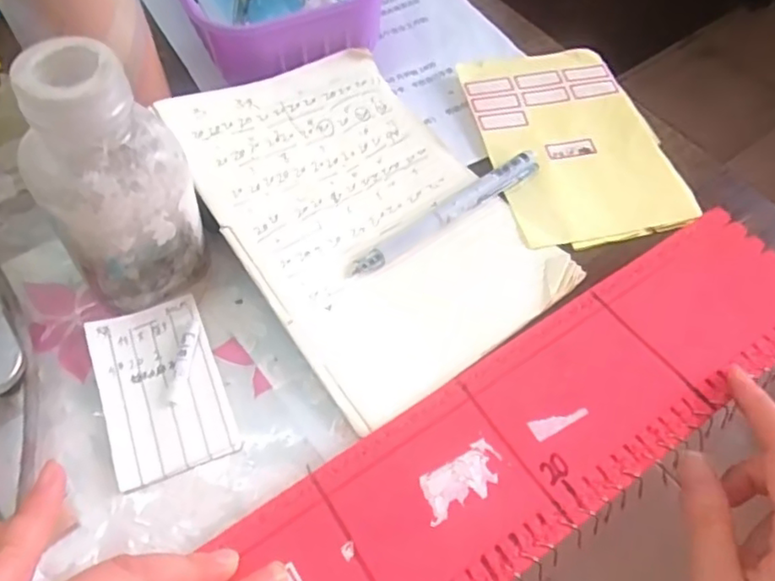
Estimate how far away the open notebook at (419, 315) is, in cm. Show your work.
Endpoints: (179, 96), (398, 415)
Real size ≈ 21.3 cm
Size in the image = √((398 − 179)² + (415 − 96)²) = 387 px
Focal length ≈ 620 px
Depth = focal length × real size / size in the image = 620 × 21.3 / 387 = 34.1 cm
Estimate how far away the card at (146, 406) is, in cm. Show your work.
Endpoints: (137, 312), (182, 472)
Real size ≈ 7.9 cm
Size in the image = √((182 − 137)² + (472 − 312)²) = 166 px
Depth = focal length × real size / size in the image = 620 × 7.9 / 166 = 29.5 cm
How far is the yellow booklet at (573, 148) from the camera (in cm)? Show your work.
Endpoints: (542, 54), (621, 240)
Real size ≈ 12.5 cm
Size in the image = √((621 − 542)² + (240 − 54)²) = 202 px
Depth = focal length × real size / size in the image = 620 × 12.5 / 202 = 38.4 cm
